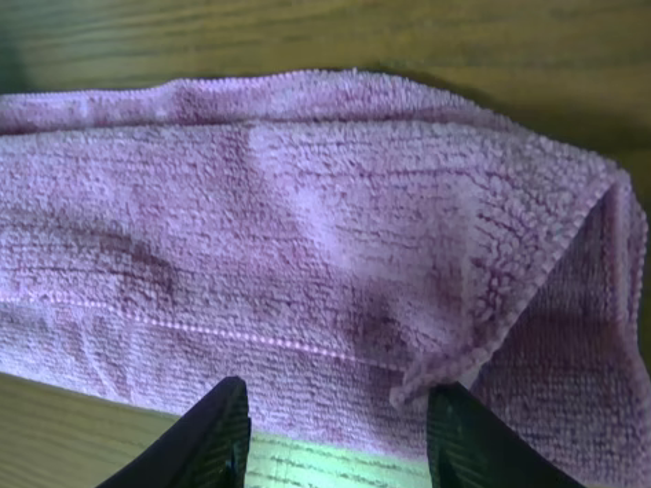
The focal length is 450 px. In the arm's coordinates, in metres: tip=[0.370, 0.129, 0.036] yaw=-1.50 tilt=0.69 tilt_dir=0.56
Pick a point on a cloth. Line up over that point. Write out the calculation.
Cloth: at (281, 235)
Where the gripper would land: (367, 391)
Gap right in the picture ≈ -0.023 m
Gap up in the picture ≈ 0.043 m
Picture right, in the arm's axes = (cos(yaw), sin(yaw)) = (cos(-1.50), sin(-1.50)) = (0.071, -0.997)
Picture up, in the arm's axes = (-sin(yaw), cos(yaw)) = (0.997, 0.071)
Move = gap right × picture right + gap up × picture up = -0.023 × (0.071, -0.997) + 0.043 × (0.997, 0.071) = (0.041, 0.026) m
New position = tip + move = (0.370, 0.129) + (0.041, 0.026) = (0.411, 0.155) m
Distance to move = √(0.041² + 0.026²) = 0.049 m
Lined up already (within 0.02 m)? 0.049 ≥ 0.02, so no
